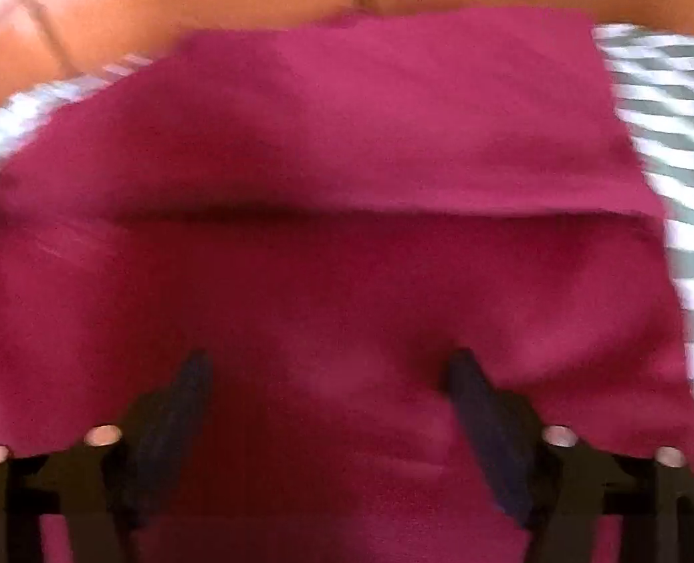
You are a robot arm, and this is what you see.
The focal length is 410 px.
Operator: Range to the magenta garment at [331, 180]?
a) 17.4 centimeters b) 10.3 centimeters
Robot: a)
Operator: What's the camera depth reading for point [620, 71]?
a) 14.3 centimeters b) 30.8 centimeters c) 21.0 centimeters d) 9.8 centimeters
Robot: c)
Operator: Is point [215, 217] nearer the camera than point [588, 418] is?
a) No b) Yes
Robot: a)
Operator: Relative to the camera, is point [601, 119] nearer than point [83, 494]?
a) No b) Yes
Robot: a)
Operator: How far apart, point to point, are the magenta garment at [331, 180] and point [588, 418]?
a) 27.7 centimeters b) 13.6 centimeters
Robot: b)
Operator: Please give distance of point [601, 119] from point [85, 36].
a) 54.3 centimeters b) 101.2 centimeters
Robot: a)
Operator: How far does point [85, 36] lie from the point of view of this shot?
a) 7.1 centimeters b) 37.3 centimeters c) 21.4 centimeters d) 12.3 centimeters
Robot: b)
